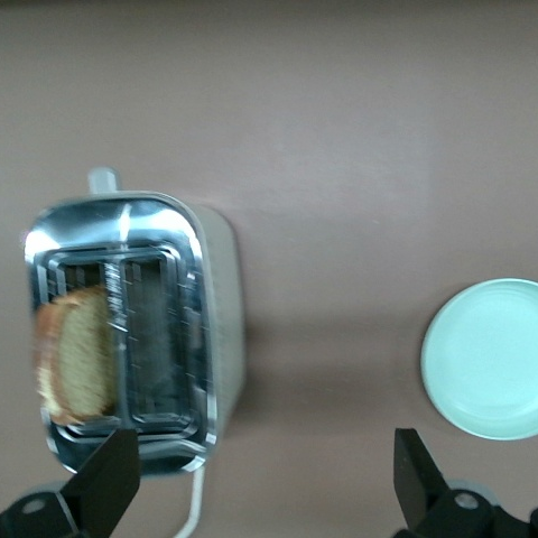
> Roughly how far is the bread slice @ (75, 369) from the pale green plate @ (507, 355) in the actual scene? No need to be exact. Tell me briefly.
0.48 m
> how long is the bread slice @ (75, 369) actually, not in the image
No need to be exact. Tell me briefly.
Roughly 0.10 m at its longest.
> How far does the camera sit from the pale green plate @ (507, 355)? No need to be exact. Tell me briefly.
The pale green plate @ (507, 355) sits about 0.54 m away.
